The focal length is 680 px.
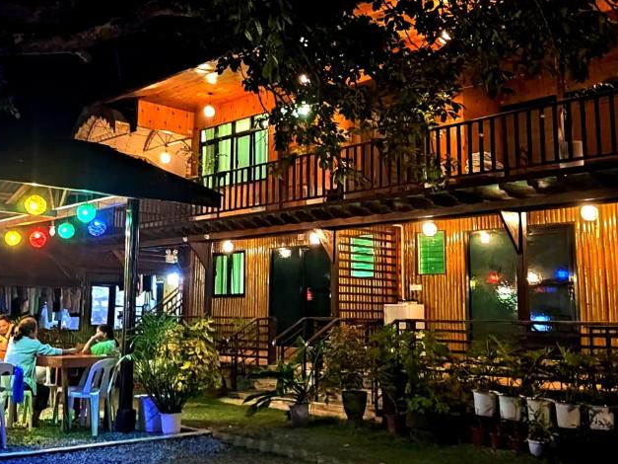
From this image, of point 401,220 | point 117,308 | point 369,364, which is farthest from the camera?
point 117,308

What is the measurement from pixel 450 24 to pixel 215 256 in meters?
13.9

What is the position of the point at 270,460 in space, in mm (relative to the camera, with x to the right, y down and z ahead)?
(-465, 2688, 8214)

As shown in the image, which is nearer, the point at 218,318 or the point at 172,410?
the point at 172,410

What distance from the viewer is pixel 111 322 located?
21.7 metres

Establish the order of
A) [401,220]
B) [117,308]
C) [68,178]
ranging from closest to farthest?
[68,178]
[401,220]
[117,308]

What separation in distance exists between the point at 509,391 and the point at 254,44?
20.1 feet

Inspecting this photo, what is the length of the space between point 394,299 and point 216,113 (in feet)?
25.0

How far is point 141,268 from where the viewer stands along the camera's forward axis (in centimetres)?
2444

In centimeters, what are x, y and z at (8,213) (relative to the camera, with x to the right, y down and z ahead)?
(-592, -35, 1305)

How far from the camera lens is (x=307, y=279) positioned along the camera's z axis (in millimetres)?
17491

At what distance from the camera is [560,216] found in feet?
43.6

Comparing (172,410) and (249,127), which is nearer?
(172,410)

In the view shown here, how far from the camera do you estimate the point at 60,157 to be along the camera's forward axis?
864cm

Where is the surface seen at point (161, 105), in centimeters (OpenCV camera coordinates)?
(-429, -367, 1935)

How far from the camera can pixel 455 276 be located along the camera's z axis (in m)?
14.8

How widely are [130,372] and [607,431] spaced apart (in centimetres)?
598

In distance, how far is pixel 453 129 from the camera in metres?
14.5

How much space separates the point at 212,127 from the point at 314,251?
5.14 meters

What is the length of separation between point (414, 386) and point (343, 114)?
184 inches

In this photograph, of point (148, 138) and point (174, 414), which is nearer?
point (174, 414)

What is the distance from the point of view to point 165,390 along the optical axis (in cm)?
919

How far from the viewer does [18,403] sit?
9.28 meters
